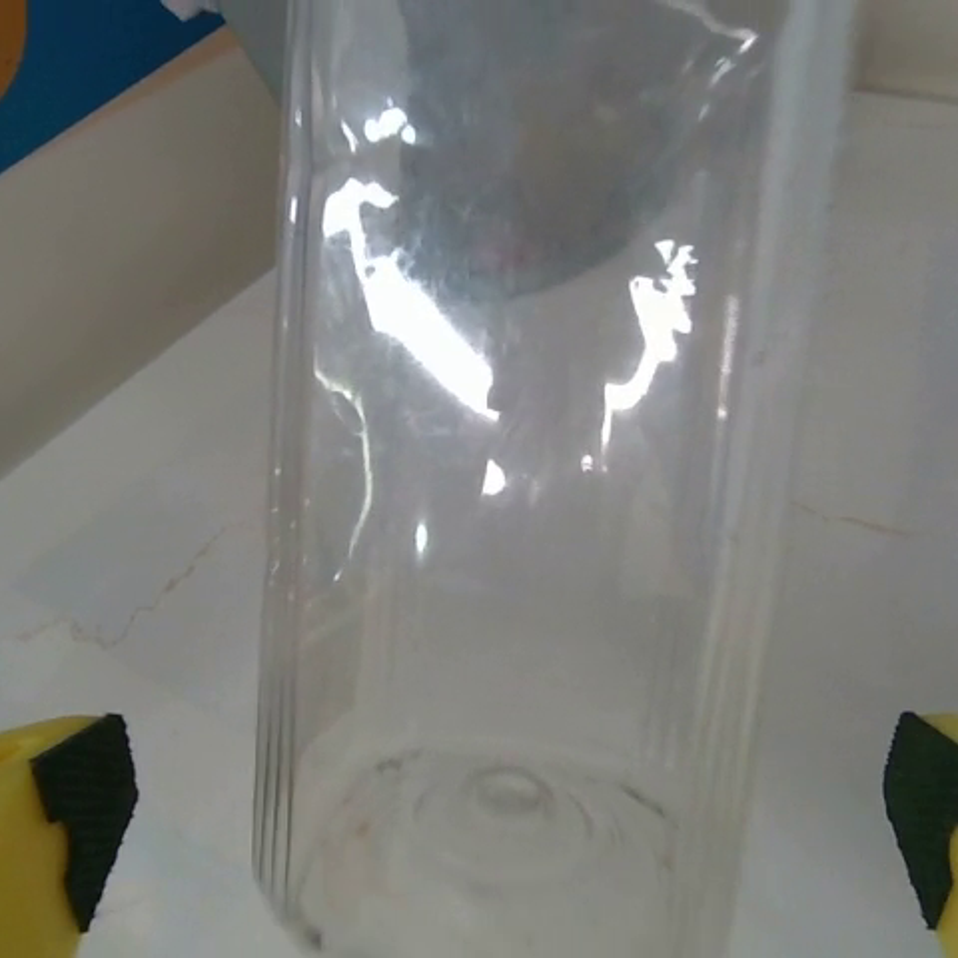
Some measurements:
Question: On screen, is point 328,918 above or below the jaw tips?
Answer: below

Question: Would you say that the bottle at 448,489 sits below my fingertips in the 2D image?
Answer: no

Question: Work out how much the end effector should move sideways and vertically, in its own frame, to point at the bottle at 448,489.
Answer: left by 2.9 cm and down by 10.7 cm

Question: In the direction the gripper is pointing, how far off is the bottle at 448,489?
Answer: about 27.5 cm

